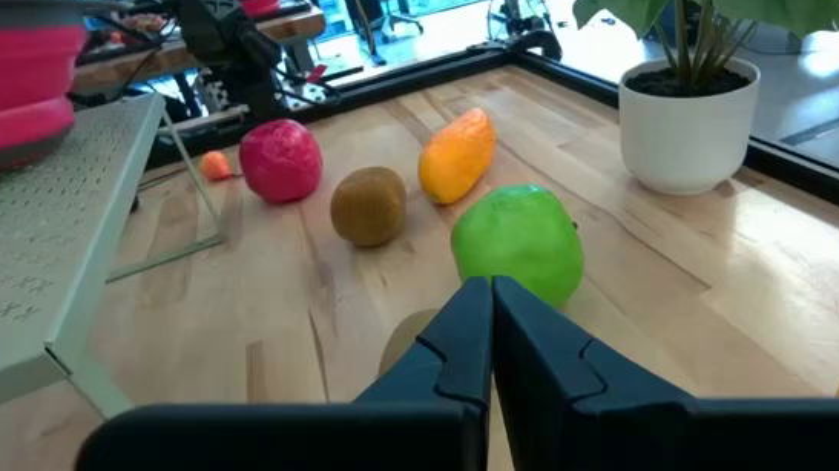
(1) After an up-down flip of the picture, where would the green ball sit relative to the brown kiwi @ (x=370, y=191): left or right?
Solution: right
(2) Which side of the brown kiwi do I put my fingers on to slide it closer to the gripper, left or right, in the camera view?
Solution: left
